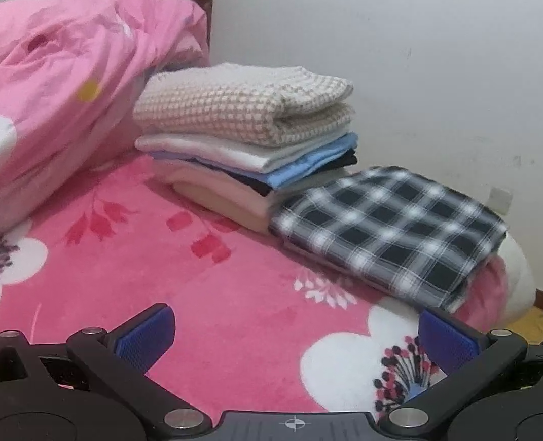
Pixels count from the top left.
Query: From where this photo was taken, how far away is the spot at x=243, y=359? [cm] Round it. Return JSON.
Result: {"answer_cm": 35}
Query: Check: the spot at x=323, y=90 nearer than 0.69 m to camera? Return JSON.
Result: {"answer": true}
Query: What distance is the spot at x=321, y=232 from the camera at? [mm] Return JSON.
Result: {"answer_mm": 457}
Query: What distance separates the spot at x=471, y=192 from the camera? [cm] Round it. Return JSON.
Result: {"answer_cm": 124}
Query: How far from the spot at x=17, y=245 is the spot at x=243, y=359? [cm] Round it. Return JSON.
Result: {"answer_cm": 40}
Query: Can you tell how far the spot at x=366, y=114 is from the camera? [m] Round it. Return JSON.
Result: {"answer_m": 1.44}
